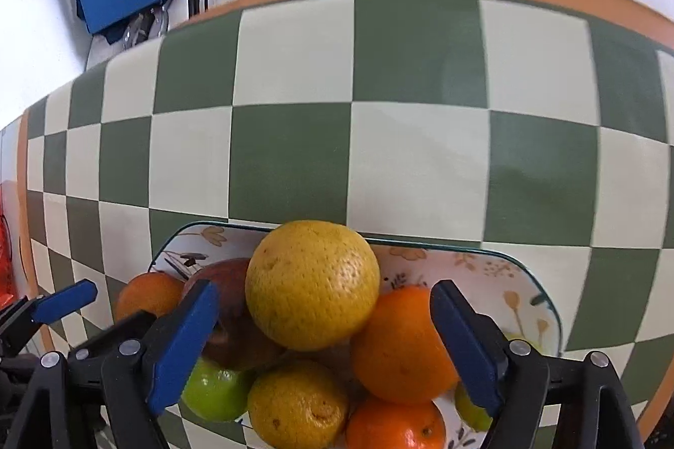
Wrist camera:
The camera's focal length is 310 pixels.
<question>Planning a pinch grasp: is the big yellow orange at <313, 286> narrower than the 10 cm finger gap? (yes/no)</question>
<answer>yes</answer>
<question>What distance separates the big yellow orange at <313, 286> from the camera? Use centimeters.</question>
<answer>approximately 11.1 cm</answer>
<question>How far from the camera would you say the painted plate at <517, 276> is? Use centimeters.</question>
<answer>approximately 13.3 cm</answer>
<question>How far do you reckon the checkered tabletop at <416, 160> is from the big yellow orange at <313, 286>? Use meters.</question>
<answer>approximately 0.097 m</answer>
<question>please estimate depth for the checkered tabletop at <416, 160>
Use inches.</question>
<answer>approximately 6.6 in</answer>
